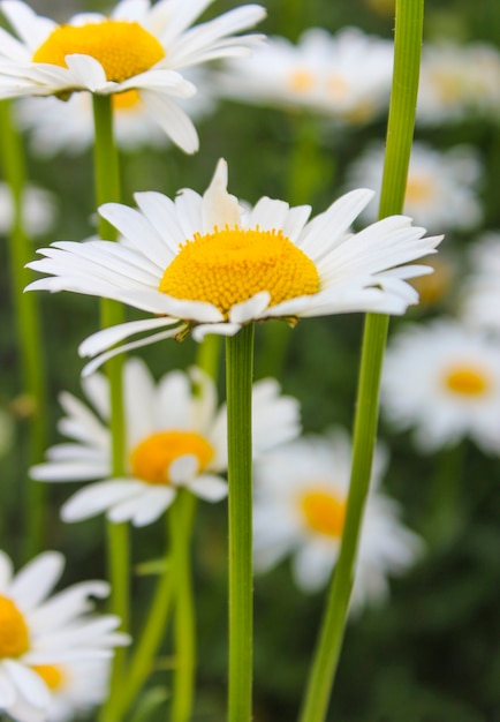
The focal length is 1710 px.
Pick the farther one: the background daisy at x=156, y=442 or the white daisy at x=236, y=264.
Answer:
The background daisy
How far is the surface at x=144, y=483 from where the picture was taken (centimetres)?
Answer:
28.1 centimetres
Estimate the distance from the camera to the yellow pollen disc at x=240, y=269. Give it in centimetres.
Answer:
21.7 centimetres
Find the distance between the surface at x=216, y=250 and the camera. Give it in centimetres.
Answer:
22.2 centimetres
